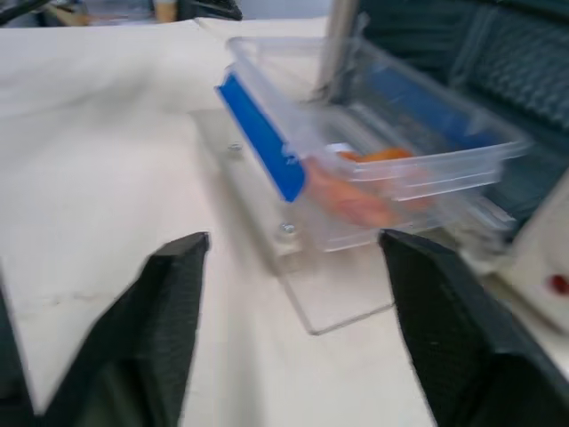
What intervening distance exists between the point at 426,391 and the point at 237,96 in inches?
9.17

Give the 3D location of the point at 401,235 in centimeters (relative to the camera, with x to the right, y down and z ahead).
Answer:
(3.3, 0.6, 9.5)

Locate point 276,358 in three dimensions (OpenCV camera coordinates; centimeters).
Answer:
(-0.1, 7.7, 18.5)

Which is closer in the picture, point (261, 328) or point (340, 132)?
point (261, 328)

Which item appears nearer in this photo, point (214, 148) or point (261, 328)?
point (261, 328)

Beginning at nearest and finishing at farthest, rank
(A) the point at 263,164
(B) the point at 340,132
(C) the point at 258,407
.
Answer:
(C) the point at 258,407 → (A) the point at 263,164 → (B) the point at 340,132

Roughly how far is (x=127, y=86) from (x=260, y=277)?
0.34 metres

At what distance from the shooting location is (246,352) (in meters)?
0.19

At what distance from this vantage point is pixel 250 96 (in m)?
0.24

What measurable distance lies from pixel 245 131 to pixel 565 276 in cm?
21.6

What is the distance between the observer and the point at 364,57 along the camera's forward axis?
13.41 inches

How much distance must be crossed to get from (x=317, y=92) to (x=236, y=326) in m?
0.26

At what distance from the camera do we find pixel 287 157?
0.21m

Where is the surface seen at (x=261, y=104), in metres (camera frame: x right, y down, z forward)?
(-0.012, -0.071, 0.232)

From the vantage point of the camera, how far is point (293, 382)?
0.575ft

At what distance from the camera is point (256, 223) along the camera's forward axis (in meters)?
0.26

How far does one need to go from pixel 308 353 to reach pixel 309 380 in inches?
0.57

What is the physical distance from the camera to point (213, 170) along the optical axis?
1.013 ft

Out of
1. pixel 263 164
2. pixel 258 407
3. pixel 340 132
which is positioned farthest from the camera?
pixel 340 132

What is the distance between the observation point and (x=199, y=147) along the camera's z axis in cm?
33.7

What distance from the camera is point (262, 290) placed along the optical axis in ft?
0.71

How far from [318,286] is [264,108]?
11.9 cm

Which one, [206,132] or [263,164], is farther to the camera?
[206,132]
